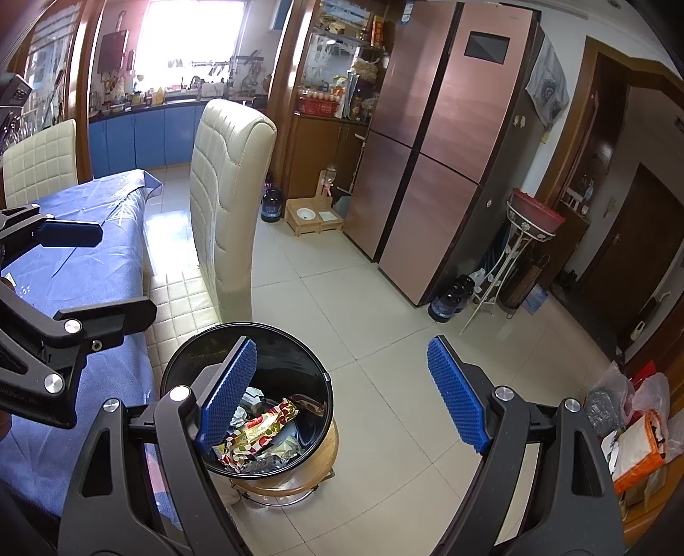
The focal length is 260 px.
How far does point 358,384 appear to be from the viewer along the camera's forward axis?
3.463ft

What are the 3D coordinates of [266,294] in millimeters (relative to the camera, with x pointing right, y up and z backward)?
(-392, -101, -1344)

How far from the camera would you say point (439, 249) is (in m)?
1.269

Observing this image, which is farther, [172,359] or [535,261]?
[535,261]

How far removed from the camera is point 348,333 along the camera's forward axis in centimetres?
126.8

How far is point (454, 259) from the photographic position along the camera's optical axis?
1330 mm

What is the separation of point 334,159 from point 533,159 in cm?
139.7

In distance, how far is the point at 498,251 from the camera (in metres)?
1.516

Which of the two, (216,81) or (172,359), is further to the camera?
(216,81)

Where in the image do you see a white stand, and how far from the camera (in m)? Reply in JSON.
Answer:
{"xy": [513, 256], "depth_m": 1.290}

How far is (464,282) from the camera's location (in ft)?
4.802

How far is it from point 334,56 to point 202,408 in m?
2.284

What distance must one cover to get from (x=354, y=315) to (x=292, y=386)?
971 mm

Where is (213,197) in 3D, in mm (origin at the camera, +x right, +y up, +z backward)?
(-216, 131, -398)

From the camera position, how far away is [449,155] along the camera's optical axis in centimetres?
108.0

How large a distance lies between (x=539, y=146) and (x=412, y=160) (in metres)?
0.868

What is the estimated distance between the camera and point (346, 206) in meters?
1.969

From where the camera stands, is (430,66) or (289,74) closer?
(430,66)
